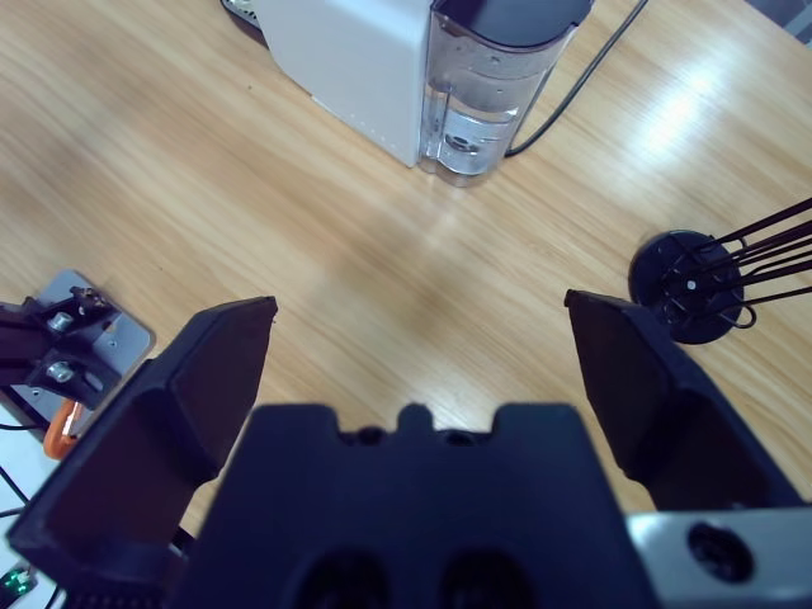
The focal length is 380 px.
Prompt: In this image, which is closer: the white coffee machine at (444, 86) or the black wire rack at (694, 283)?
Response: The white coffee machine

